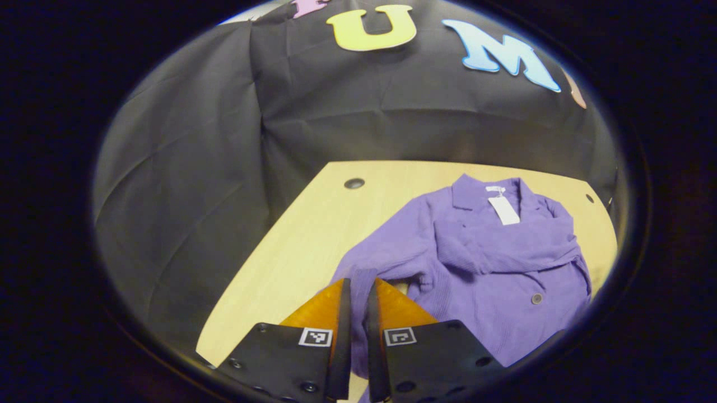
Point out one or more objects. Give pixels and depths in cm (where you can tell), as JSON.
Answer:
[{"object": "white tag", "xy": [503, 210], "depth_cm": 27.0}, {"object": "wooden table", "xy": [291, 246], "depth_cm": 30.6}, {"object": "purple button-up garment", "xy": [504, 274]}]

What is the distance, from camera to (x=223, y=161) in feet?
2.092

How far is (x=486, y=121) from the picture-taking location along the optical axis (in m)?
0.379

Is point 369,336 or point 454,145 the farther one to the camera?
point 454,145

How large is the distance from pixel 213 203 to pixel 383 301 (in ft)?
2.750

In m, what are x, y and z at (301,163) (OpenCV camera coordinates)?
(-0.277, -0.227, 0.819)

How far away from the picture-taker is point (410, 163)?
1.720 feet

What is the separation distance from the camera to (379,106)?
1.646 ft

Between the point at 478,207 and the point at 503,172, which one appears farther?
the point at 503,172

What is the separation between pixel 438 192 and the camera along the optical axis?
1.136 ft

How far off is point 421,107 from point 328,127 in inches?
14.21

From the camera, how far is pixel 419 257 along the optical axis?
0.208 metres

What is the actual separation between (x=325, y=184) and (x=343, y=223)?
19.6 centimetres

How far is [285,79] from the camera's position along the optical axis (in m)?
0.545

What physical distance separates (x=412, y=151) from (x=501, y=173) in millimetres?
307

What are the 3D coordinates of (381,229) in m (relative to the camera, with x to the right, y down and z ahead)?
(0.038, 0.045, 0.287)

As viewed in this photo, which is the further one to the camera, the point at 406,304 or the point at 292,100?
the point at 292,100

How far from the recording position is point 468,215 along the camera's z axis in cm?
28.6
